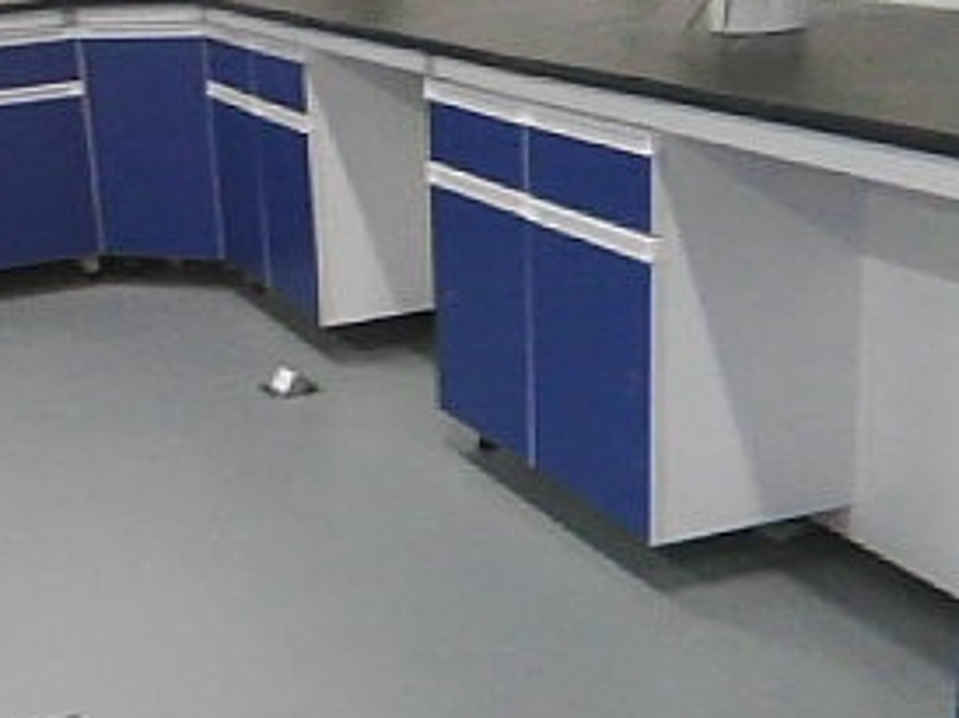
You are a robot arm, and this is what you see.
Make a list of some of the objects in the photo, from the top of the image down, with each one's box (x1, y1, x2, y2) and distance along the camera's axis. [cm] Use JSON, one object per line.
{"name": "blue cabinet", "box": [80, 35, 224, 259], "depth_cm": 442.8}
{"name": "blue cabinet", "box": [206, 42, 318, 319], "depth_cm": 391.1}
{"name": "blue cabinet", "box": [430, 98, 662, 536], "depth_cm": 267.6}

